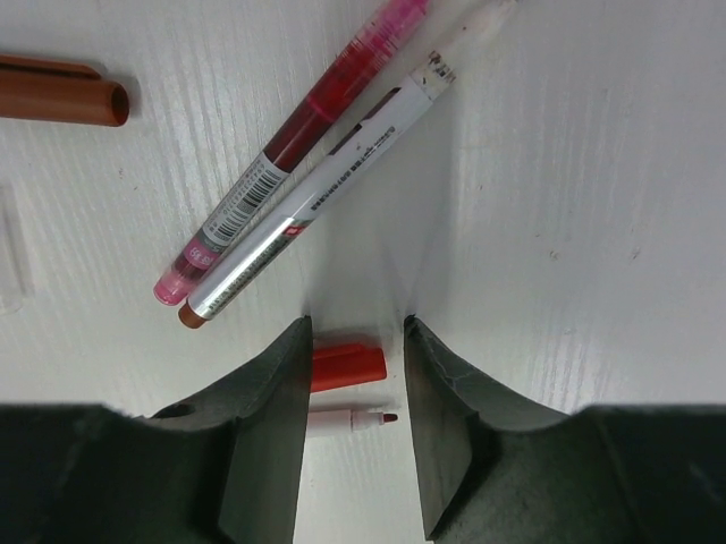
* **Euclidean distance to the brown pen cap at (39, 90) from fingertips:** 0.108 meters
